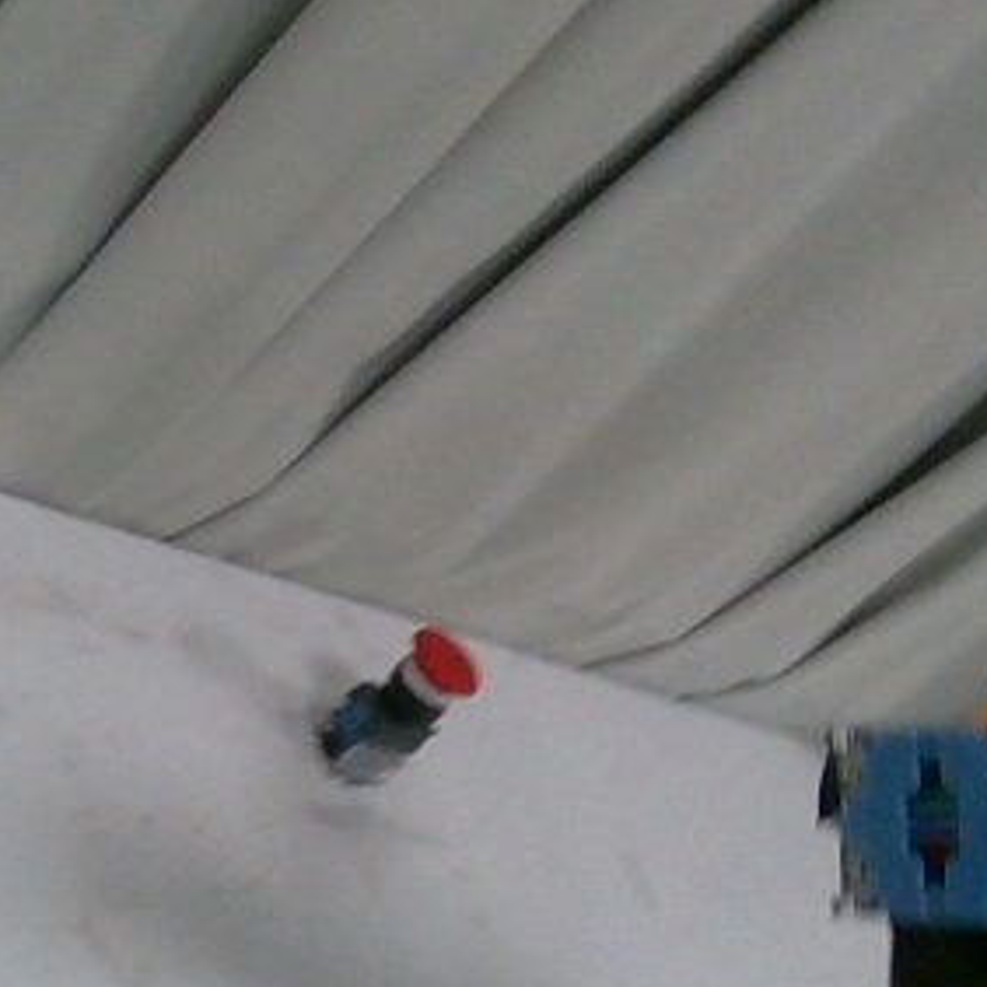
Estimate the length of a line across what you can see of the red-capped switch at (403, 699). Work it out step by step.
Physical size ~ 8.3 cm
Endpoints: (331, 772), (460, 643)
Apparent size = sqrt((460 - 331)**2 + (772 - 643)**2) = 182 px
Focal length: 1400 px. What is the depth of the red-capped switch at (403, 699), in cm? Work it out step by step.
Depth = focal length * physical size / apparent size = 1400 * 8.3 / 182 = 63.8 cm
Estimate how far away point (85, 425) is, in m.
0.565
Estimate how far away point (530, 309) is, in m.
0.586
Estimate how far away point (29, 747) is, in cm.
52.2
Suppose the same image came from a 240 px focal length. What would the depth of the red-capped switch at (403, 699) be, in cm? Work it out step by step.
Depth = focal length * physical size / apparent size = 240 * 8.3 / 182 = 10.9 cm
